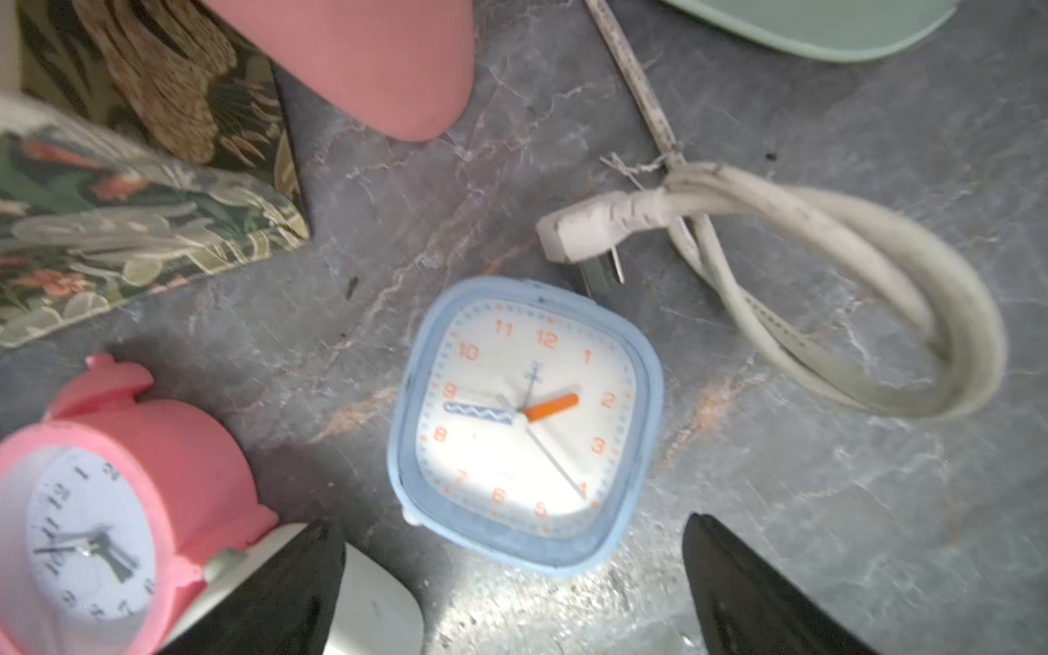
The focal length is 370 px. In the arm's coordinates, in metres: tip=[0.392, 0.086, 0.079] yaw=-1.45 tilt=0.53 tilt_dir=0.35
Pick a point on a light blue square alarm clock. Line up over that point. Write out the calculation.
Light blue square alarm clock: at (527, 424)
Spot straight below the gripper: (529, 478)
Error right in the picture ≈ -0.001 m
Error up in the picture ≈ 0.018 m
Picture right, in the arm's axes = (cos(yaw), sin(yaw)) = (cos(-1.45), sin(-1.45)) = (0.121, -0.993)
Picture up, in the arm's axes = (-sin(yaw), cos(yaw)) = (0.993, 0.121)
Move = error right × picture right + error up × picture up = -0.001 × (0.121, -0.993) + 0.018 × (0.993, 0.121) = (0.018, 0.003) m
Goal = tip + move = (0.392, 0.086) + (0.018, 0.003) = (0.410, 0.089) m
Length of the move = √(0.018² + 0.003²) = 0.018 m
Already lined up (within 0.02 m)? 0.018 < 0.02, so yes
